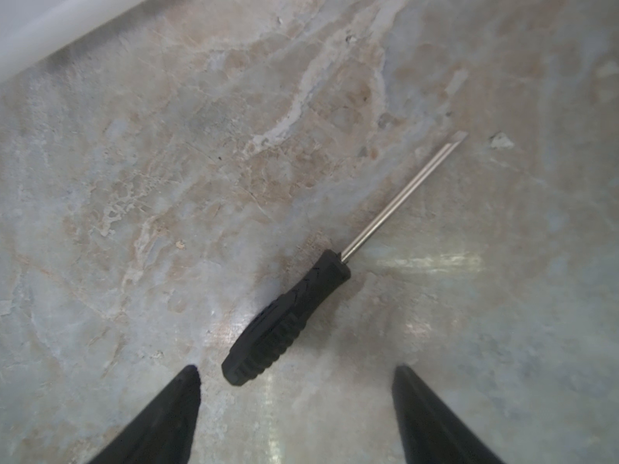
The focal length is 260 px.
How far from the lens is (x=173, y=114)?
0.128 meters

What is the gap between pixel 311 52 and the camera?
0.115m

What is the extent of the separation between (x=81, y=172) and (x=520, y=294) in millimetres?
223

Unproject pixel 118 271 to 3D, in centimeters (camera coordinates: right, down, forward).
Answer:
(-10.5, 2.0, 14.2)

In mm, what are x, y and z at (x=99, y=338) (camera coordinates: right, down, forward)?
(-121, 57, 148)

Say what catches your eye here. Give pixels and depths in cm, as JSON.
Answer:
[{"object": "screwdriver", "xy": [286, 318], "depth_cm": 11.6}, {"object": "bin", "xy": [5, 43], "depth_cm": 10.5}]

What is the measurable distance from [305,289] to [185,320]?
0.232 feet

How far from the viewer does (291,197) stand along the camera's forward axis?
12.2 centimetres

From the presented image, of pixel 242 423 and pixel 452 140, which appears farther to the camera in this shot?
pixel 242 423

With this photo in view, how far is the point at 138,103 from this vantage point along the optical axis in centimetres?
13.0

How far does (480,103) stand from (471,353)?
0.100 m

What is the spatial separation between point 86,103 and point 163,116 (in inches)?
1.77

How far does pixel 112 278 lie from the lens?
14.3 centimetres

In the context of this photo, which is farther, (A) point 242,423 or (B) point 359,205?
(A) point 242,423

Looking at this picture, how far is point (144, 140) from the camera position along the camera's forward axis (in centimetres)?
13.2

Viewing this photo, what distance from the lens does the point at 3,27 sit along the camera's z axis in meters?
0.103

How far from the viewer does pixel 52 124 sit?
0.139 metres
